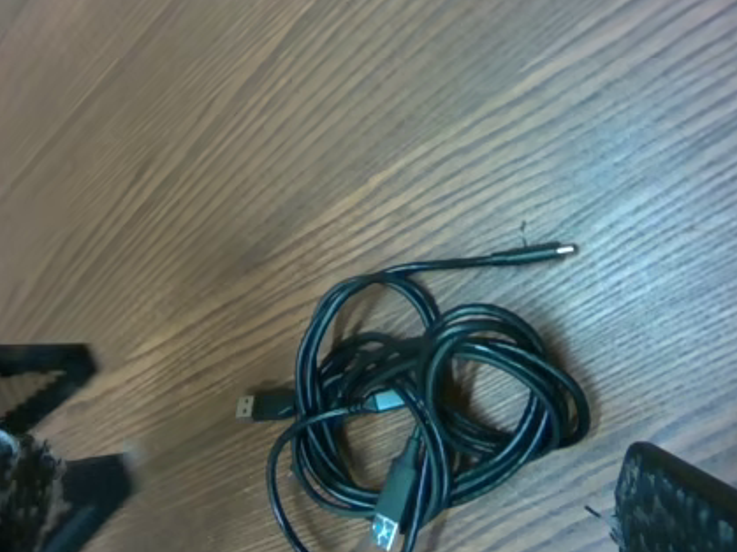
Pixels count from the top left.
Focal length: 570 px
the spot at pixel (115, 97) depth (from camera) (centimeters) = 42.7
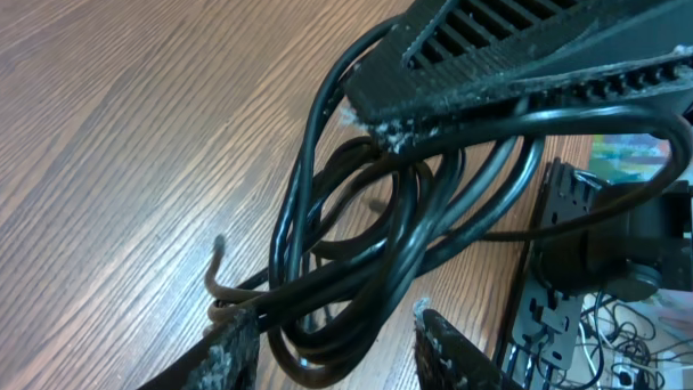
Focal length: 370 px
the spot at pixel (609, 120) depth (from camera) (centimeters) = 8.4
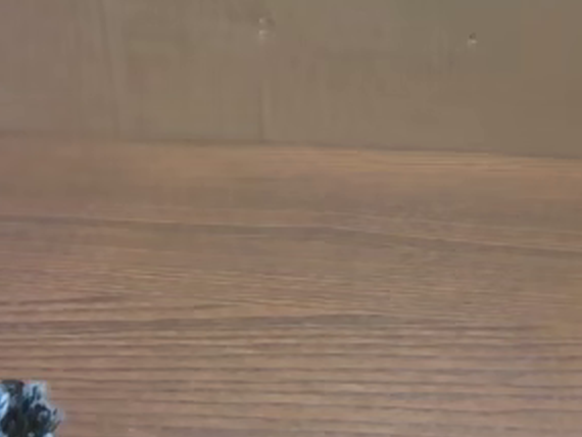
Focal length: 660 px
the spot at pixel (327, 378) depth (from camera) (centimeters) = 36.5
